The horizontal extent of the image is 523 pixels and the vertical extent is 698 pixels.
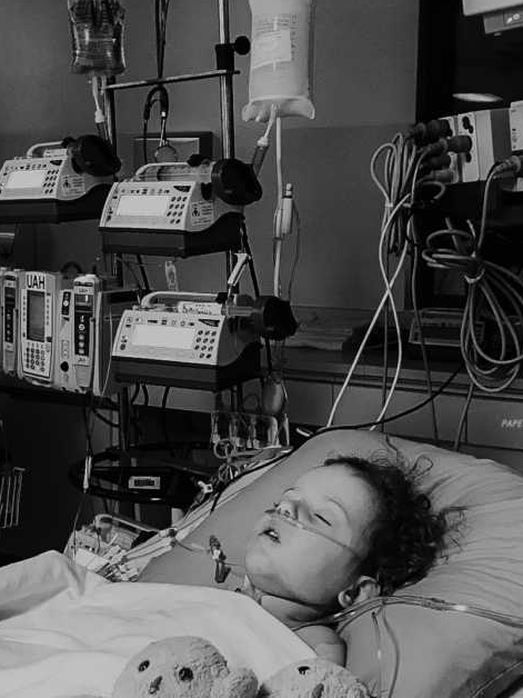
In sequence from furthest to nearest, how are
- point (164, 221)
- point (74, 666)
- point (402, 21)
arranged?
point (402, 21)
point (164, 221)
point (74, 666)

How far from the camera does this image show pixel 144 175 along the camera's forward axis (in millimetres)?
2370

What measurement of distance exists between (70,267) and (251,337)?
73 centimetres

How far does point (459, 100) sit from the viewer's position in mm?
3172

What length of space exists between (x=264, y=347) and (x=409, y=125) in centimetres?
103

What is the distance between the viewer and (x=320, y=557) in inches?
62.5

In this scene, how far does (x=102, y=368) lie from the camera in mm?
2430

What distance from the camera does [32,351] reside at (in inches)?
100

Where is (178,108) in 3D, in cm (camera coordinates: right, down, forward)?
(-26, -75, 344)

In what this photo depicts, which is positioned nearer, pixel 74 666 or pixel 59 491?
pixel 74 666

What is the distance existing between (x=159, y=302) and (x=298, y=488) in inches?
31.5

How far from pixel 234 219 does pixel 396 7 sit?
3.94 ft

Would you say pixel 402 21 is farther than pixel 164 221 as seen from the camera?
Yes

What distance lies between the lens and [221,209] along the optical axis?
225 centimetres

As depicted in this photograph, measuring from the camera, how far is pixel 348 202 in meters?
3.25

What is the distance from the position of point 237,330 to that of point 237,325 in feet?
0.04

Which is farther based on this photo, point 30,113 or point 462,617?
point 30,113

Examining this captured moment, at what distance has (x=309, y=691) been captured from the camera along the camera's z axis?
126cm

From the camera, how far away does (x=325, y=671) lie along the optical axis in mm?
1278

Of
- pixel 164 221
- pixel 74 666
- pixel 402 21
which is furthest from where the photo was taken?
pixel 402 21

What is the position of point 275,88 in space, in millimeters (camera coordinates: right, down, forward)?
(28, -510, 2157)

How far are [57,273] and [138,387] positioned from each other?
0.55 m

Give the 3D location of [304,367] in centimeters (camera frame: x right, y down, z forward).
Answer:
(11, 4, 273)
